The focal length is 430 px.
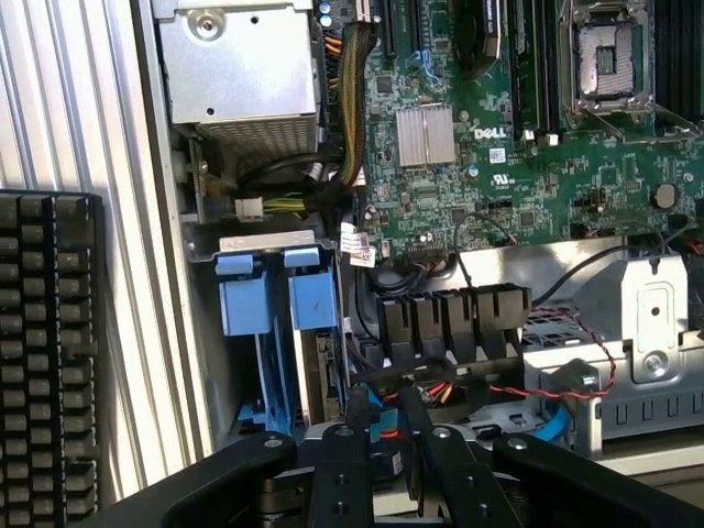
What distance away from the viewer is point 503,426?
0.283m

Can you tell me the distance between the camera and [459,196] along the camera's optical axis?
1.153 ft

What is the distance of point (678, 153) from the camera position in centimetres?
36.6

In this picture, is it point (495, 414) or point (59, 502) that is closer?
point (495, 414)

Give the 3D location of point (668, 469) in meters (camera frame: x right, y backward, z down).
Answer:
(0.170, -0.229, 0.107)

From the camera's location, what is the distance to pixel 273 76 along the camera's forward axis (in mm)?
188

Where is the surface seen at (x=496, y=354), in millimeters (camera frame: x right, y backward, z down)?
(96, -284, 57)

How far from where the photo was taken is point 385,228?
0.349m

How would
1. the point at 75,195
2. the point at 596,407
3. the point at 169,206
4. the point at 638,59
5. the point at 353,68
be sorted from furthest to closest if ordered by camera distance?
1. the point at 638,59
2. the point at 75,195
3. the point at 353,68
4. the point at 596,407
5. the point at 169,206

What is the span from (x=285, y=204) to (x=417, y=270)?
13.0 centimetres

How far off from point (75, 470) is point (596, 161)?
1.612 feet

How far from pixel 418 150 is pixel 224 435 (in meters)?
0.239

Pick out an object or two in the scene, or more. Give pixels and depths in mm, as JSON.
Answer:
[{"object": "black keyboard", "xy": [44, 352], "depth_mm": 326}]

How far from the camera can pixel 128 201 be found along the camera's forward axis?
0.349m

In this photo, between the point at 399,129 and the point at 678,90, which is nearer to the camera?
the point at 399,129

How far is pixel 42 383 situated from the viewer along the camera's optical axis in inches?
12.70

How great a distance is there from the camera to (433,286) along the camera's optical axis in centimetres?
36.8

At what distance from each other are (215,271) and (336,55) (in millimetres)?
183
